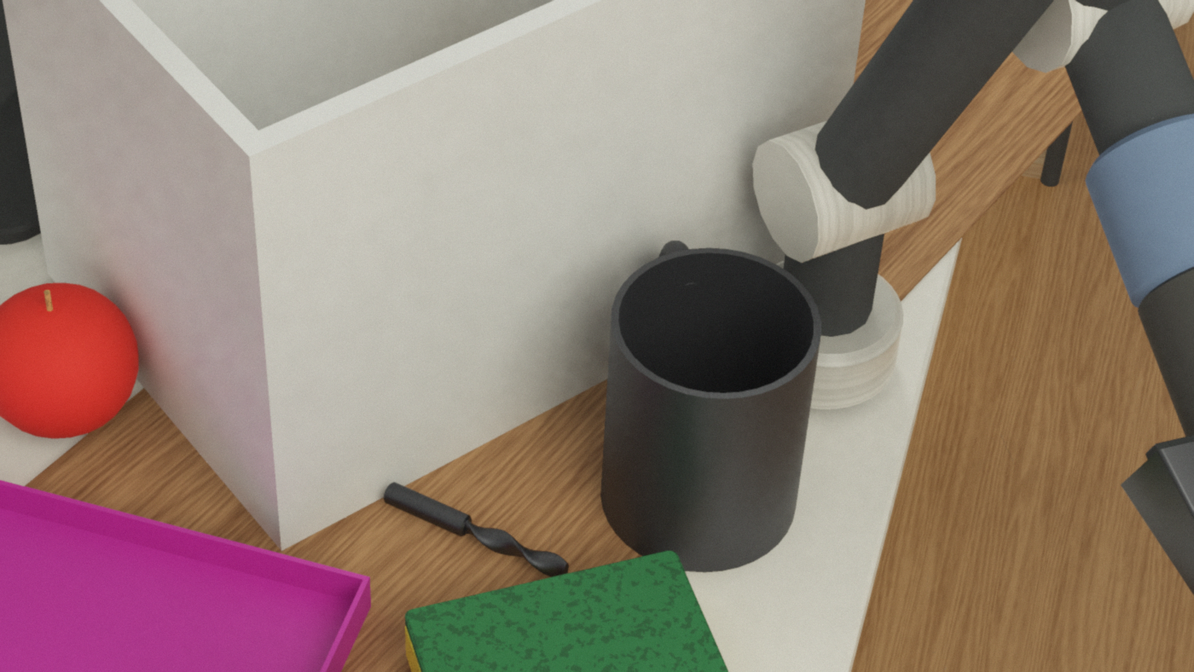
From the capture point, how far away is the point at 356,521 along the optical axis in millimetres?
1067

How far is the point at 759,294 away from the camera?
41.10 inches

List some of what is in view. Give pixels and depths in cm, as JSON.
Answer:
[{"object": "mug", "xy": [698, 443], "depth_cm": 99.8}]

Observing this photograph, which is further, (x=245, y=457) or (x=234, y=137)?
(x=245, y=457)

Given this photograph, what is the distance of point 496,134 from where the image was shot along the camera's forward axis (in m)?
0.98

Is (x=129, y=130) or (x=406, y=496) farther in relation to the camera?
(x=406, y=496)

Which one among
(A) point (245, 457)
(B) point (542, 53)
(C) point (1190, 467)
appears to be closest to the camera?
(C) point (1190, 467)

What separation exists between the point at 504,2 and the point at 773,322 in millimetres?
267

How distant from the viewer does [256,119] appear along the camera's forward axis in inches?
46.12

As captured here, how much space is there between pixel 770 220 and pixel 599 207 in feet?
0.25

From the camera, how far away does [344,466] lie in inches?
41.18

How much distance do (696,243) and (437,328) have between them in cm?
14.0

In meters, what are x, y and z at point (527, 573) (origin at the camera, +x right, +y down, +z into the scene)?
(-0.029, 0.098, 1.052)

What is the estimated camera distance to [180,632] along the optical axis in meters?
1.02

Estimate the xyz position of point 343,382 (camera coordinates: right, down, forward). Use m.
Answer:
(-0.101, 0.019, 1.011)

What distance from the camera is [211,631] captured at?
40.19 inches

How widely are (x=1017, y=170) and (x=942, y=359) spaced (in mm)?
878

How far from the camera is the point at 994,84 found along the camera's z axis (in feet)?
4.21
